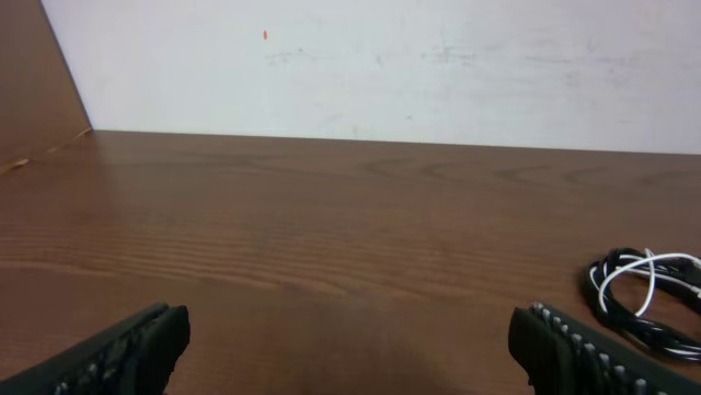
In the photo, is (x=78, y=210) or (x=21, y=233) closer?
(x=21, y=233)

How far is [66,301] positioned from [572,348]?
0.385 meters

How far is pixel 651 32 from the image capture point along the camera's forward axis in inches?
19.25

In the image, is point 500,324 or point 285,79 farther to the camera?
point 285,79

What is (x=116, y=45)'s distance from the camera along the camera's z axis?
56.0 centimetres

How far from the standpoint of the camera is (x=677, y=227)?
0.408 metres

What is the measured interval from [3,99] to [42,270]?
0.326 meters

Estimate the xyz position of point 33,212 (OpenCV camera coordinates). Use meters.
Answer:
(-0.383, 0.017, 0.422)

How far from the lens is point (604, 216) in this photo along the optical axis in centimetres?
42.6

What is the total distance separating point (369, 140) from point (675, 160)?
0.486 meters

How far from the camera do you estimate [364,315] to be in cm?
30.0

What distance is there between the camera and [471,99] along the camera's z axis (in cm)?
55.6

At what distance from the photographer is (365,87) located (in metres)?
0.560

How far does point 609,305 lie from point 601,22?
408 millimetres

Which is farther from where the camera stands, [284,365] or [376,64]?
[376,64]

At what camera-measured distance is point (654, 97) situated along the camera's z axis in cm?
53.1

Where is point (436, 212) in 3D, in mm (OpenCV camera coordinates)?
(100, 17, 430)

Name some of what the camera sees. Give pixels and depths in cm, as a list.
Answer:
- white wall (382, 60): 53.8 cm
- wooden side panel (39, 89): 54.4 cm
